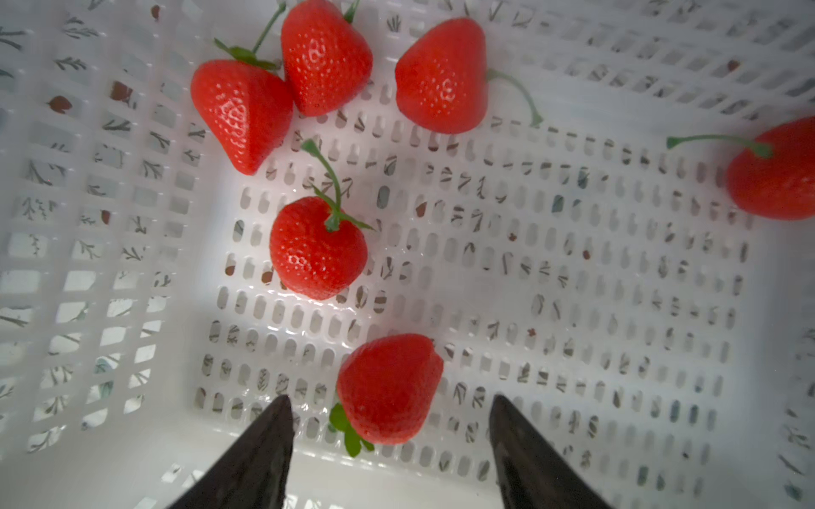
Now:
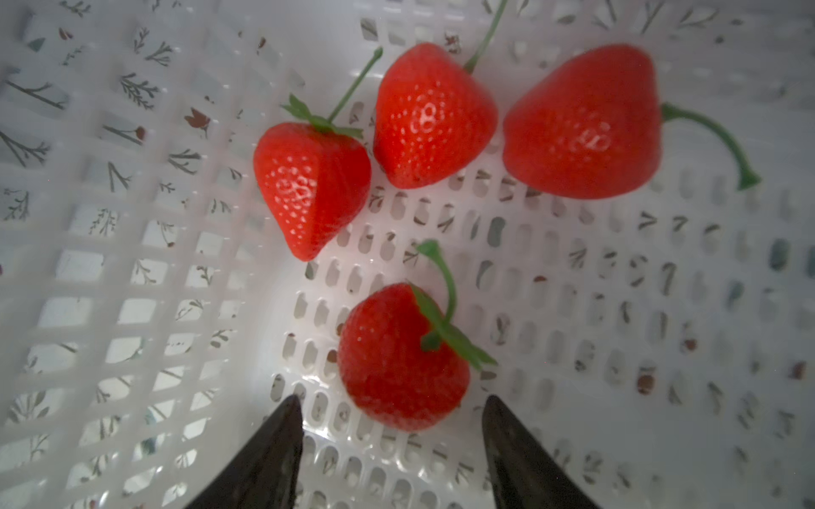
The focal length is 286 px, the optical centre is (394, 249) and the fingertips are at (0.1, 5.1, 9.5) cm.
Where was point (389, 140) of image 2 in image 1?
[291, 70]
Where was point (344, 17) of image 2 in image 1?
out of view
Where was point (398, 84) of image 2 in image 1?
[295, 24]
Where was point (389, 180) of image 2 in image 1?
[299, 109]
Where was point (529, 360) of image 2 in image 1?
[414, 255]
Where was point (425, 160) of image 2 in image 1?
[318, 86]
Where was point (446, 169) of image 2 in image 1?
[336, 96]
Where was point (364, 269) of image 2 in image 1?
[289, 197]
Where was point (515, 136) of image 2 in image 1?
[400, 83]
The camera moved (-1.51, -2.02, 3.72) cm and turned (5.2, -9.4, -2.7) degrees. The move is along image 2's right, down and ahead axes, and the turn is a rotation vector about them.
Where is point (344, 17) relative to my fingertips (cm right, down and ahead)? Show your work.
Same point in image 1: out of view, so can't triangulate
Estimated depth ≈ 11.7 cm
Right of the camera ≈ -2.0 cm
Down from the camera ≈ -8.9 cm
Offset = (right, down, depth) − fingertips = (-2.0, -8.9, 11.7) − (0.1, 5.1, 9.5) = (-2.1, -14.0, 2.2) cm
Between the fingers? no
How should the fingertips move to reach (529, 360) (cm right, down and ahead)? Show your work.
Same point in image 1: (414, 255)
Lens distortion: small
Without the rotation = (414, 255) rotated by (-5.2, 9.4, 2.7) degrees = (461, 284)
Disparity in y = 284 − 360 = -76 px
Pixels from centre = 284 − 249 = 35 px
Depth = (focal length × move down − pixels from centre × move ahead) / disparity = (286 × (-2.02) − 35 × 3.72) / (-76) = (-577.72 − 130.2) / (-76) = -707.92 / (-76) = 9.3 cm
Right of the camera ≈ 4.4 cm
Down from the camera ≈ 3.4 cm
Offset = (right, down, depth) − fingertips = (4.4, 3.4, 9.3) − (0.1, 5.1, 9.5) = (4.3, -1.7, -0.2) cm
Between the fingers? maybe
